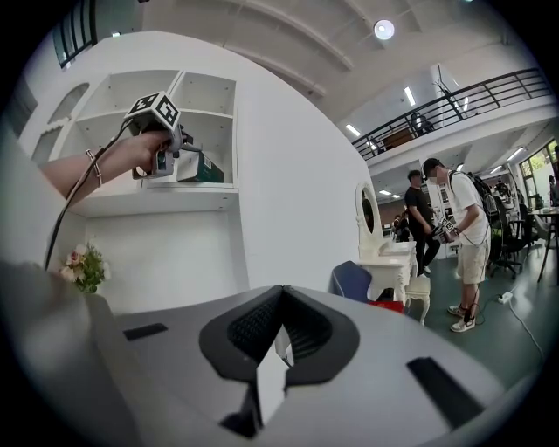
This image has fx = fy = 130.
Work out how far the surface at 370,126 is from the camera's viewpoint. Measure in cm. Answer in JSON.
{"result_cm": 391.0}

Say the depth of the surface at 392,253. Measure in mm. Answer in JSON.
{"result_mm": 1037}

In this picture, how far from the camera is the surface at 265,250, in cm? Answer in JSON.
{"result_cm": 67.3}

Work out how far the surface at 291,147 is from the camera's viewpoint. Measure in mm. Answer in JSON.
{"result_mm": 890}

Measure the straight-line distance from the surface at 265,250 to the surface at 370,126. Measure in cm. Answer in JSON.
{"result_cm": 621.4}

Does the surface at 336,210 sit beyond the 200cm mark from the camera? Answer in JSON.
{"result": false}

